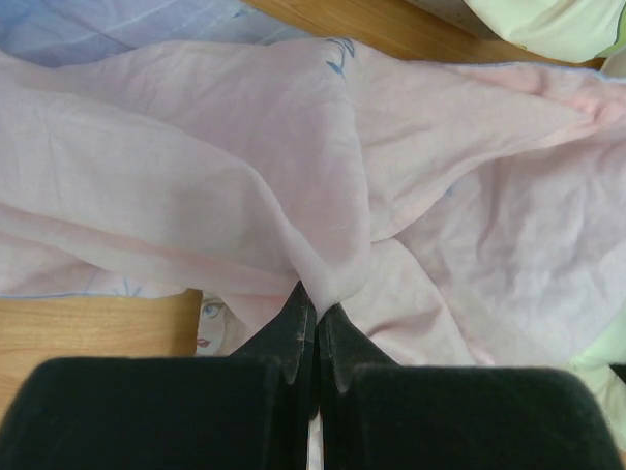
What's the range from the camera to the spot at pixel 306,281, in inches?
5.2 in

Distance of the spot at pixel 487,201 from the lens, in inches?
11.6 in

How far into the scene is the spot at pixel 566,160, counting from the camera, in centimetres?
27.9 cm

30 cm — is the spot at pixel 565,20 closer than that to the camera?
yes

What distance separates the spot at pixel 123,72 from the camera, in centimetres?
24.4 cm

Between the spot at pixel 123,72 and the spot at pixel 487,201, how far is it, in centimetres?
25.8 cm

